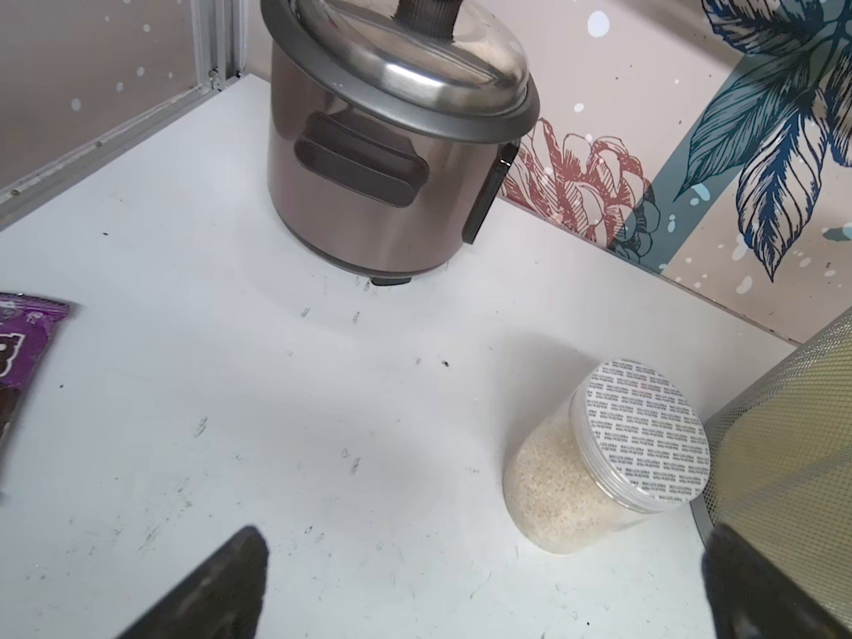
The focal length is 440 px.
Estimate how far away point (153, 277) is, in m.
0.324
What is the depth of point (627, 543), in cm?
34.3
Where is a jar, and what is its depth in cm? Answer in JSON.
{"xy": [611, 463], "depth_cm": 23.1}
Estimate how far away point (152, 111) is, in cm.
49.0
